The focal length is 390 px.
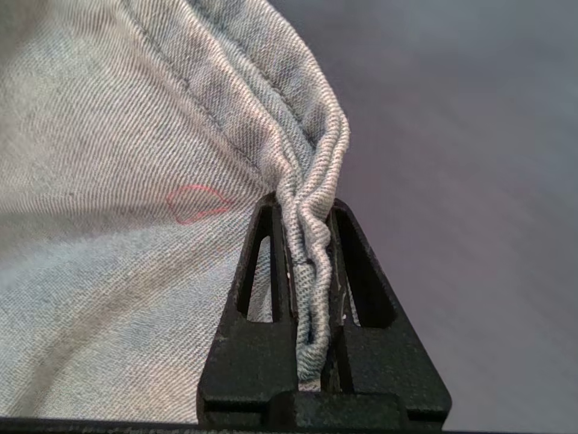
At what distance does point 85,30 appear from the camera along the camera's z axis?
14.3 centimetres

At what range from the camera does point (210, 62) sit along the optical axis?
0.447 ft

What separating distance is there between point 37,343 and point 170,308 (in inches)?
2.28

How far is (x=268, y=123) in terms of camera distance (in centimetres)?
13.1

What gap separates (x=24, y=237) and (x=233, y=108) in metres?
0.107

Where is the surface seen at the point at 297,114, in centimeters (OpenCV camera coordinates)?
(0.3, -3.6, 13.6)

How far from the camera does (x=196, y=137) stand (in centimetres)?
14.3

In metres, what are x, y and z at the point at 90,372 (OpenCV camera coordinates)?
(-0.077, 0.060, 0.144)

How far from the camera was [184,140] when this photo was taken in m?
0.143

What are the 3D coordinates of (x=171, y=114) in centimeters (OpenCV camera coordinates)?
(-4.5, -3.9, 14.4)

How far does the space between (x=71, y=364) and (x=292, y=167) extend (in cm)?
11.6

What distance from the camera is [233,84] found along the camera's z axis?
0.135 metres

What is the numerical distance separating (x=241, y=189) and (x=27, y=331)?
0.341 feet

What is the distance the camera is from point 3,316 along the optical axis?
15.1 centimetres

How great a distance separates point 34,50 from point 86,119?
0.034 meters

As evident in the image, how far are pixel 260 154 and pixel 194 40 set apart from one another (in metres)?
0.047

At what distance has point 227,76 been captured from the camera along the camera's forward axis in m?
0.135

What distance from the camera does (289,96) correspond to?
0.136m
